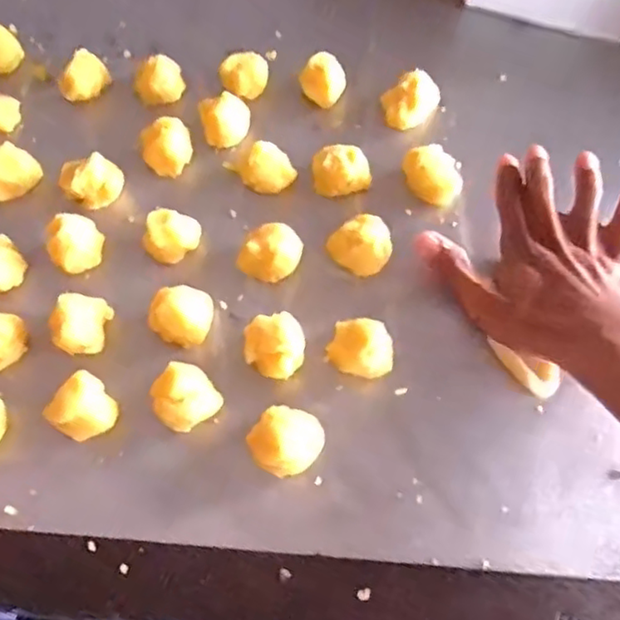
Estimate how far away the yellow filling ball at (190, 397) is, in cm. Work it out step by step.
Edges: (170, 361), (212, 417)
True size ≈ 3.7 cm
Apparent size = sqrt((212 - 170)^2 + (417 - 361)^2) = 70 px
Focal length ≈ 650 px
Depth = focal length * true size / apparent size = 650 * 3.7 / 70 = 34.4 cm
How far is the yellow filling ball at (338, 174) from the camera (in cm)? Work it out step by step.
Edges: (311, 171), (370, 171)
True size ≈ 3.9 cm
Apparent size = 370 - 311 = 59 px
Depth = focal length * true size / apparent size = 650 * 3.9 / 59 = 43.0 cm
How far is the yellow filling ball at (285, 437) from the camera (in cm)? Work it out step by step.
Edges: (306, 411), (266, 471)
True size ≈ 3.7 cm
Apparent size = sqrt((306 - 266)^2 + (471 - 411)^2) = 72 px
Depth = focal length * true size / apparent size = 650 * 3.7 / 72 = 33.4 cm
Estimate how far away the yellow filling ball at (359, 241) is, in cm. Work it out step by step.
Edges: (339, 266), (386, 224)
True size ≈ 3.8 cm
Apparent size = sqrt((386 - 339)^2 + (266 - 224)^2) = 63 px
Depth = focal length * true size / apparent size = 650 * 3.8 / 63 = 39.2 cm
